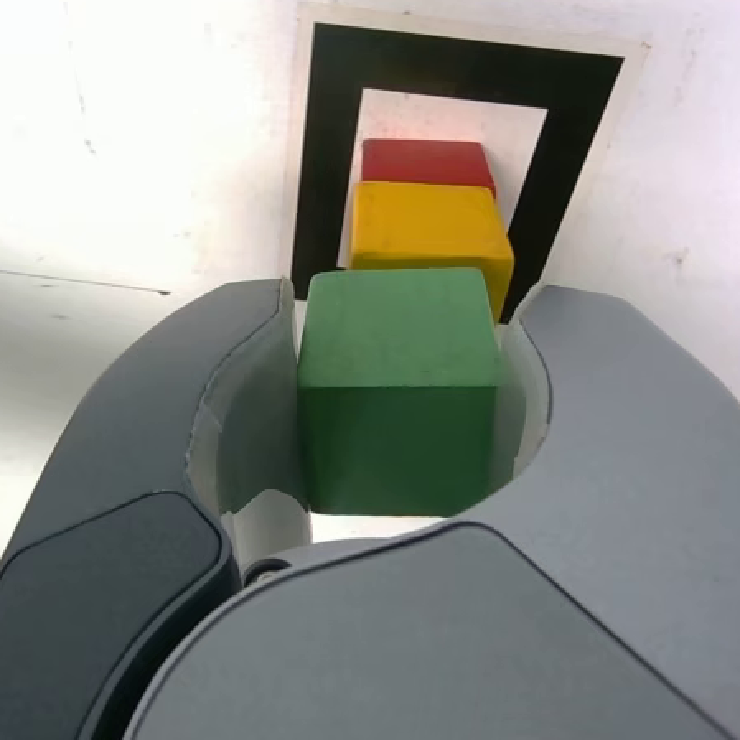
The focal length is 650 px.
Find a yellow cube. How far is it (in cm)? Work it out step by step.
Position in the image: (407, 224)
Edges: (353, 214), (513, 260)
Apparent size = √((513 - 353)² + (260 - 214)²) = 166 px
Real size ≈ 4.4 cm
Distance from the camera = focal length × real size / apparent size = 650 × 4.4 / 166 = 17.2 cm
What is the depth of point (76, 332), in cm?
29.1
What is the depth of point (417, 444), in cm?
12.1
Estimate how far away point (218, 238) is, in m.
0.253
